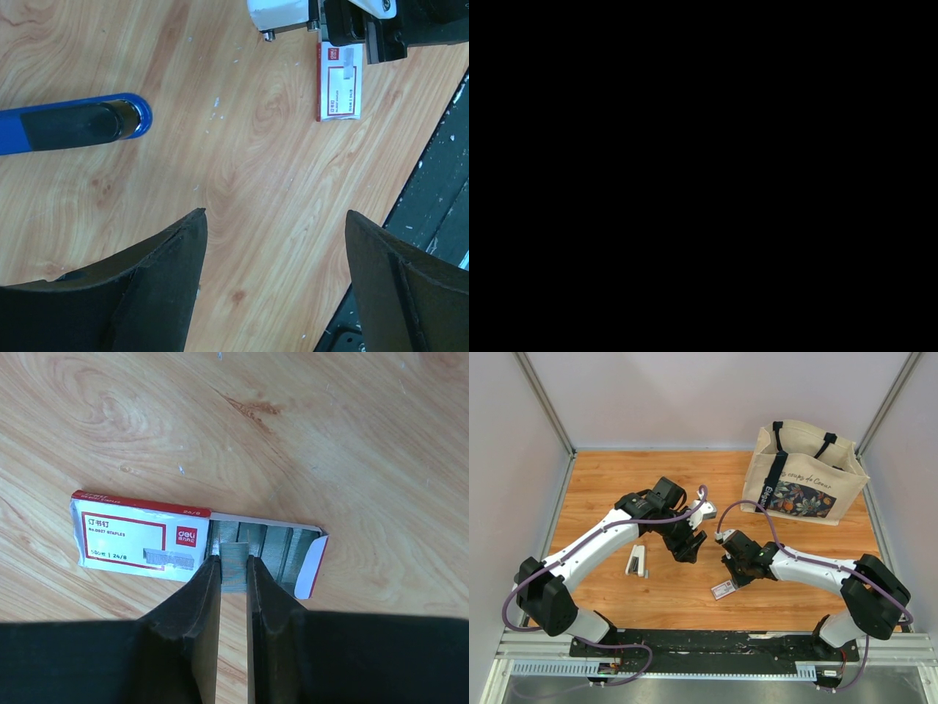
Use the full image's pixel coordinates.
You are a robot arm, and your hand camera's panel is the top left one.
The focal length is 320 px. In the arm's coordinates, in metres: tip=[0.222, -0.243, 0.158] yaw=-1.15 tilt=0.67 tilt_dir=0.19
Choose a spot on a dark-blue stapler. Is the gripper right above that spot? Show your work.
Dark-blue stapler: at (57, 126)
Spot straight below the gripper: (246, 159)
Error right in the image ≈ -0.129 m
Error up in the image ≈ 0.036 m
Image right, in the arm's axes = (cos(yaw), sin(yaw)) = (cos(-1.15), sin(-1.15)) = (0.408, -0.913)
Image up, in the arm's axes = (-sin(yaw), cos(yaw)) = (0.913, 0.408)
Move = error right × image right + error up × image up = -0.129 × (0.408, -0.913) + 0.036 × (0.913, 0.408) = (-0.020, 0.132) m
Target = tip + move = (0.222, -0.243) + (-0.020, 0.132) = (0.202, -0.111) m
Length of the move = √((-0.020)² + 0.132²) = 0.134 m
Lined up (within 0.02 m)? 0.134 ≥ 0.02, so no
